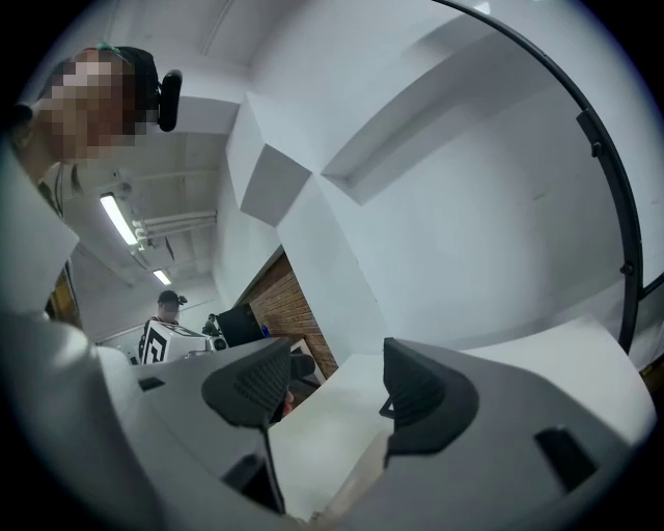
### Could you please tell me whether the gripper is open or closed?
The gripper is open.

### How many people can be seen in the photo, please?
Two people.

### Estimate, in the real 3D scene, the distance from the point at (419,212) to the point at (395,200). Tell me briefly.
3.8 inches

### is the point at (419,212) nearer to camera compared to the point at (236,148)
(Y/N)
Y

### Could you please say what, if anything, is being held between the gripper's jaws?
The gripper isn't holding anything.

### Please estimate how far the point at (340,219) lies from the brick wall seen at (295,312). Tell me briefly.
approx 38.3 inches

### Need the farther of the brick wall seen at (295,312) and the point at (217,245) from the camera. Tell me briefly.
The point at (217,245) is deeper.

